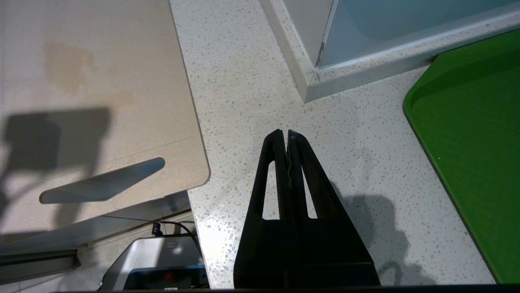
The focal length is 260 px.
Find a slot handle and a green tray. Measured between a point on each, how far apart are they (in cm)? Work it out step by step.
Slot handle: at (101, 181), depth ≈ 32.0 cm
Green tray: at (471, 134), depth ≈ 32.3 cm
Gap across the image ≈ 46.3 cm
Depth gap = 32.3 - 32.0 = 0.3 cm
Total distance = sqrt(gap across the image^2 + depth gap^2) = sqrt(46.3^2 + 0.3^2) = 46.3 cm
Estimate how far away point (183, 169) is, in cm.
32.0
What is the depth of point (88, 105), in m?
0.354
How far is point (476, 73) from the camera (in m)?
0.348
